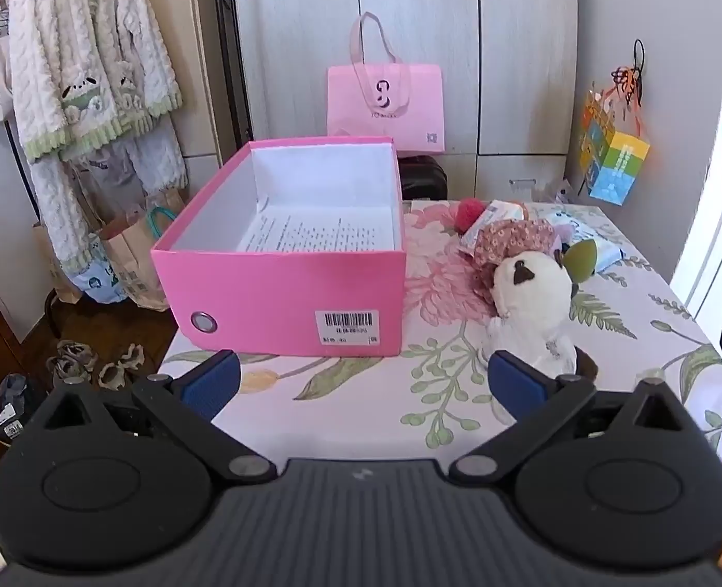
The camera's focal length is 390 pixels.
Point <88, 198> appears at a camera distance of 1260 mm.
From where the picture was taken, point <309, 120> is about 1057 mm away.
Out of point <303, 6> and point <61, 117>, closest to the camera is point <61, 117>.
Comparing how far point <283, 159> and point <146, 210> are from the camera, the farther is point <146, 210>.
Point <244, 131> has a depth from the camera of 1168 mm.
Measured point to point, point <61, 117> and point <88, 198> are 754 mm apart.
